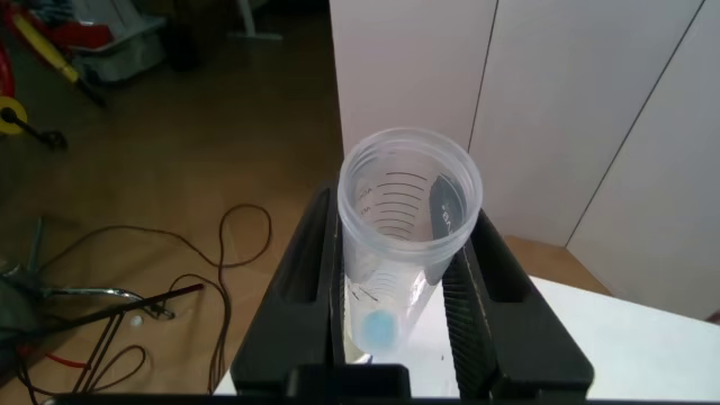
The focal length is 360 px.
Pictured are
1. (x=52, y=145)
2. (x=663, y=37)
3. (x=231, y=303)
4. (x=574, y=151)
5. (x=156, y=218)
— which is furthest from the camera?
(x=52, y=145)

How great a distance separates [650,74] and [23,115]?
2617 mm

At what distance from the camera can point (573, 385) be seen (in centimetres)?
6.3

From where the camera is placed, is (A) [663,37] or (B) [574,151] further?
(B) [574,151]

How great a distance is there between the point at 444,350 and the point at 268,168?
1.573 meters

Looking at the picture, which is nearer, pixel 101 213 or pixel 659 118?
pixel 659 118

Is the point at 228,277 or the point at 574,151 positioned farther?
the point at 228,277

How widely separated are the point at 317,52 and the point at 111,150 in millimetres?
1528

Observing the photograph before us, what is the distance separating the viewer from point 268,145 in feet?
6.390

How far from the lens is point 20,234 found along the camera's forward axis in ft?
5.220

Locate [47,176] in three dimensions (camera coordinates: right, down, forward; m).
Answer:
(-1.601, -0.131, 1.886)

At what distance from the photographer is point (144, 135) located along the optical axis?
2.102 meters

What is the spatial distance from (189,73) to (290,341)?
2996mm

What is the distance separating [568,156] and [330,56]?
2005mm

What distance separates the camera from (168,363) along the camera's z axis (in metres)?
1.135

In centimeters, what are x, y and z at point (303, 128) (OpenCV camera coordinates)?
(-28.0, -40.4, 203.5)

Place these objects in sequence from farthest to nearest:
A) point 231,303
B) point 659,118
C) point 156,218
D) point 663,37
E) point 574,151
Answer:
1. point 156,218
2. point 231,303
3. point 574,151
4. point 659,118
5. point 663,37

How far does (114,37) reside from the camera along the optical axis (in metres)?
2.559

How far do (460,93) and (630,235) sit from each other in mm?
644

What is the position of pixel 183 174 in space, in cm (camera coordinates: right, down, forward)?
(-85.1, -13.2, 182.3)

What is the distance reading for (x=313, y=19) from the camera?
320.3 cm

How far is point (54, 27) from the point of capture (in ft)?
7.827

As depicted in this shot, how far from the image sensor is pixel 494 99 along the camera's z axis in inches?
40.59
